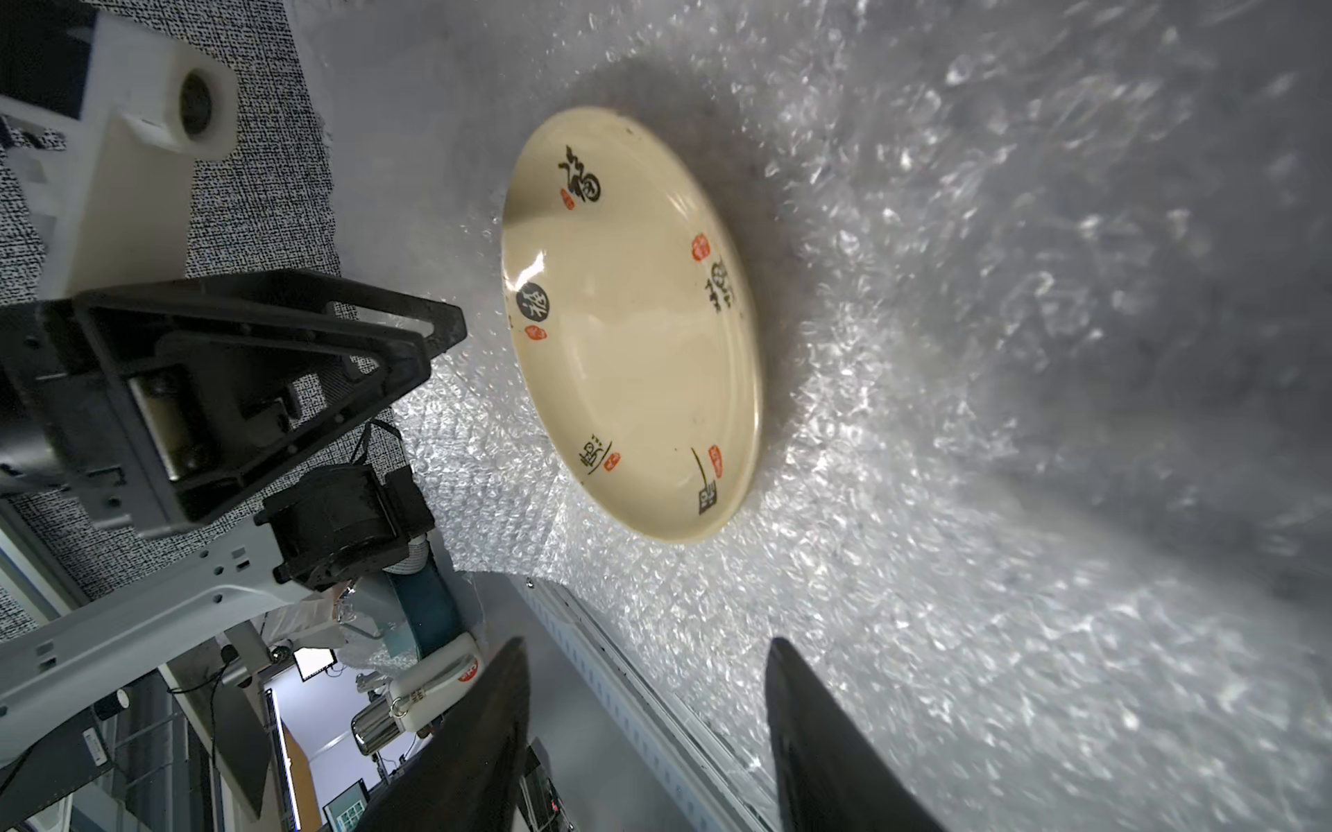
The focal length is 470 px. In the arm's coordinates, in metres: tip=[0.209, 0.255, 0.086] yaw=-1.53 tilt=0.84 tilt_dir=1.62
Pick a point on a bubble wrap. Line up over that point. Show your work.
Bubble wrap: pixel (937, 504)
Going straight down, the gripper lands at: (843, 501)
Offset right in the image ≈ 0.024 m
Offset up in the image ≈ 0.012 m
Image right, in the arm's axes = (cos(yaw), sin(yaw)) = (cos(-1.53), sin(-1.53)) = (0.041, -0.999)
Image up, in the arm's axes = (-sin(yaw), cos(yaw)) = (0.999, 0.041)
Move = offset right × image right + offset up × image up = 0.024 × (0.041, -0.999) + 0.012 × (0.999, 0.041) = (0.013, -0.023) m
New position = tip + move = (0.209, 0.255) + (0.013, -0.023) = (0.222, 0.232) m
Length of the move = √(0.013² + (-0.023)²) = 0.026 m
Lined up before the move (within 0.02 m)? 0.026 ≥ 0.02, so no
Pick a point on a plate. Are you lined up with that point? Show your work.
Plate: pixel (635, 325)
Going straight down, the gripper lands at: (843, 501)
Offset right in the image ≈ -0.089 m
Offset up in the image ≈ 0.032 m
Image right, in the arm's axes = (cos(yaw), sin(yaw)) = (cos(-1.53), sin(-1.53)) = (0.041, -0.999)
Image up, in the arm's axes = (-sin(yaw), cos(yaw)) = (0.999, 0.041)
Move = offset right × image right + offset up × image up = -0.089 × (0.041, -0.999) + 0.032 × (0.999, 0.041) = (0.028, 0.090) m
New position = tip + move = (0.209, 0.255) + (0.028, 0.090) = (0.237, 0.345) m
Length of the move = √(0.028² + 0.090²) = 0.094 m
Lined up (within 0.02 m)? 0.094 ≥ 0.02, so no
